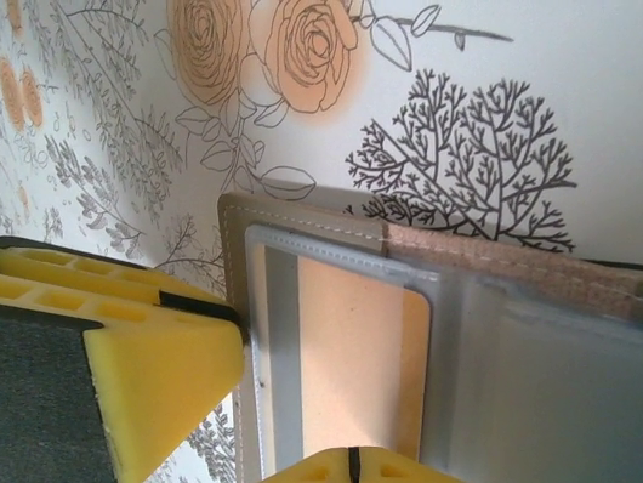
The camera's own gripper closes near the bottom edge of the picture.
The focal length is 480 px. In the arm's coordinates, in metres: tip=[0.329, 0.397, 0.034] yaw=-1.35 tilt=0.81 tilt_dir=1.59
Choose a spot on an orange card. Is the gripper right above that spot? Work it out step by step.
Orange card: at (357, 352)
Going straight down, the gripper lands at: (395, 444)
Offset right in the picture ≈ -0.011 m
Offset up in the picture ≈ 0.018 m
Picture right, in the arm's axes = (cos(yaw), sin(yaw)) = (cos(-1.35), sin(-1.35)) = (0.219, -0.976)
Picture up, in the arm's axes = (-sin(yaw), cos(yaw)) = (0.976, 0.219)
Move = offset right × picture right + offset up × picture up = -0.011 × (0.219, -0.976) + 0.018 × (0.976, 0.219) = (0.015, 0.015) m
New position = tip + move = (0.329, 0.397) + (0.015, 0.015) = (0.344, 0.412) m
Distance to move = √(0.015² + 0.015²) = 0.021 m
Lined up (within 0.02 m)? 0.021 ≥ 0.02, so no
